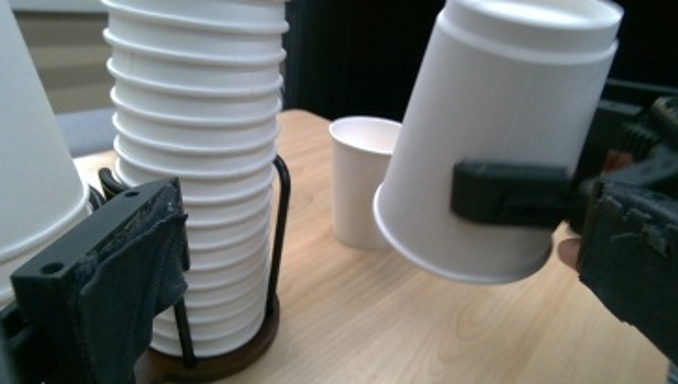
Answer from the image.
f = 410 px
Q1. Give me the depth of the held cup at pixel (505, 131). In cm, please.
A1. 14.4 cm.

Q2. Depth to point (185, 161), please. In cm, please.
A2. 19.3 cm.

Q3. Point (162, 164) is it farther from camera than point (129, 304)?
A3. Yes.

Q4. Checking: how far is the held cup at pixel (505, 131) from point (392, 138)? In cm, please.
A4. 26.0 cm.

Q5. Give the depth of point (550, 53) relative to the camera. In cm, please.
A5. 13.0 cm.

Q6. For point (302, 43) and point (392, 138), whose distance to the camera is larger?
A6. Point (302, 43).

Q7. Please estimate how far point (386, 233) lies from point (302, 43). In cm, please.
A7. 156.6 cm.

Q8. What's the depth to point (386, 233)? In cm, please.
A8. 19.5 cm.

